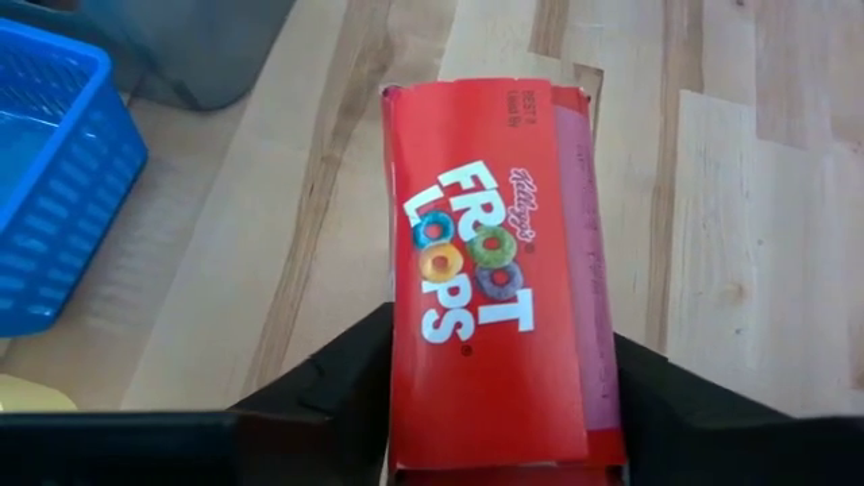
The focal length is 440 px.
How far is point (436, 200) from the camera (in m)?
0.07
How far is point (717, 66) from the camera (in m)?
0.25
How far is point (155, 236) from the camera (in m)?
0.19
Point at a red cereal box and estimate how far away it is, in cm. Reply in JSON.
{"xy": [490, 407], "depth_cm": 6.5}
